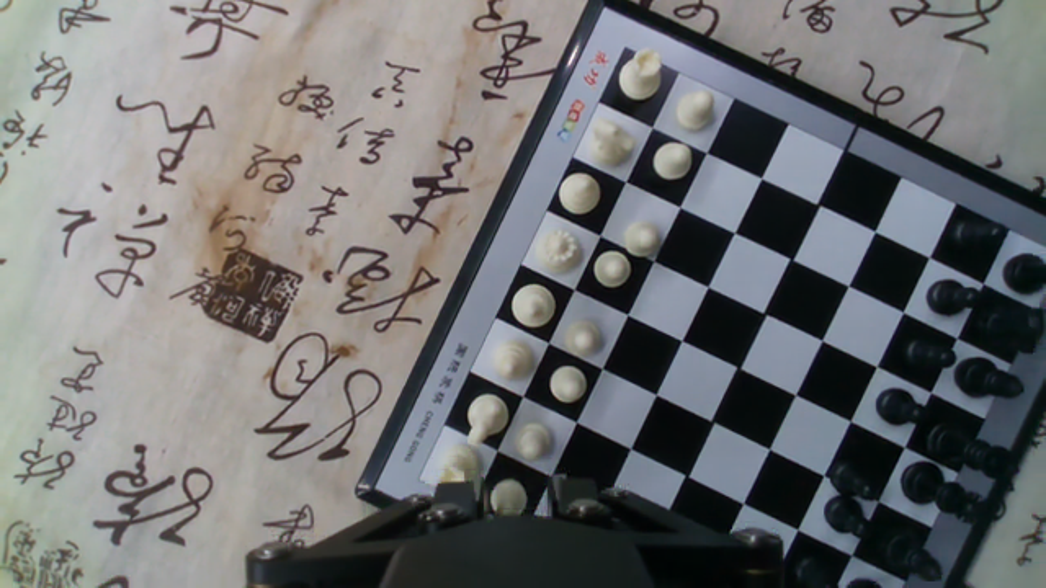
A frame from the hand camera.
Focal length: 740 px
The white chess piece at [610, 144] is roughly 1.6 cm across.
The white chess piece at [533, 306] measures 1.6 cm across.
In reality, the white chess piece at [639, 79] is 1.4 cm wide.
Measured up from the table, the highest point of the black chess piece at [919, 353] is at 2.8 cm.
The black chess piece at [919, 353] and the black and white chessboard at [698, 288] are 8.2 cm apart.
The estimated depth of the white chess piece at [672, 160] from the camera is 26.8 cm.
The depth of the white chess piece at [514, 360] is 27.2 cm.
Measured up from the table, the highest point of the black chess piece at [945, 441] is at 3.7 cm.
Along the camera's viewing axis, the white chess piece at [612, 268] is 27.0 cm out.
